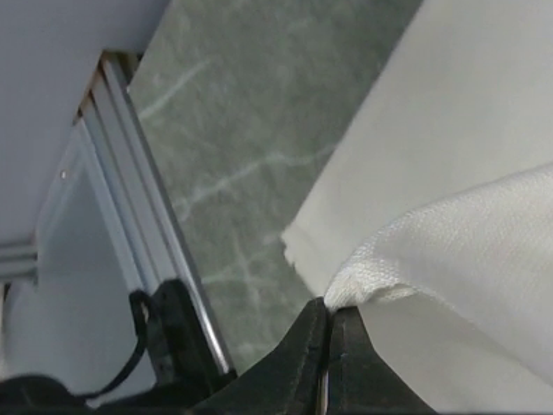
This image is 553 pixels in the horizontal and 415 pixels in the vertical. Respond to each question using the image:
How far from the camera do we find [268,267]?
0.33m

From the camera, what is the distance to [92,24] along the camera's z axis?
0.45m

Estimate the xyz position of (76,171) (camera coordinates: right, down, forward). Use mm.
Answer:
(-183, -32, 540)

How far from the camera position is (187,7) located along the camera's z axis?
385mm

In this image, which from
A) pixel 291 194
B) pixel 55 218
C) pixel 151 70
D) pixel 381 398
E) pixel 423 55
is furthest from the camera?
pixel 55 218

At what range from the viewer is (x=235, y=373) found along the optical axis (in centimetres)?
36.4

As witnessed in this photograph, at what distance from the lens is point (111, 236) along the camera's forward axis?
1.594 ft

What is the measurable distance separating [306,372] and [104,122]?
1.431 feet

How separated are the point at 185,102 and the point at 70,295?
0.942ft

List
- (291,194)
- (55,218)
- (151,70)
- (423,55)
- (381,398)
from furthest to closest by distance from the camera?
(55,218)
(151,70)
(291,194)
(423,55)
(381,398)

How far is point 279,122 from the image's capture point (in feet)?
1.03

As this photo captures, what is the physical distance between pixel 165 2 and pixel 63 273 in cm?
29.9

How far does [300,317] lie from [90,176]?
0.42 m

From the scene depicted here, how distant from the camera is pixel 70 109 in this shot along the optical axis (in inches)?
20.42

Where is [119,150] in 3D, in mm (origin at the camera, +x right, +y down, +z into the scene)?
(-126, -45, 470)

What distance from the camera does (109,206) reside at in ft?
1.59

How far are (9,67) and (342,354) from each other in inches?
17.22

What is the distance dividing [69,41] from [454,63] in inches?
13.20

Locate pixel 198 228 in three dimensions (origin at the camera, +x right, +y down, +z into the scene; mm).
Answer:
(-52, 15, 388)

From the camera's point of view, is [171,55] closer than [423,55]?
No

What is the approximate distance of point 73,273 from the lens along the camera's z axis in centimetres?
57.2

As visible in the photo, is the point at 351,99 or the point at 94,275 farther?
the point at 94,275

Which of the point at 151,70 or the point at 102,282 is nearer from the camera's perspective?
the point at 151,70
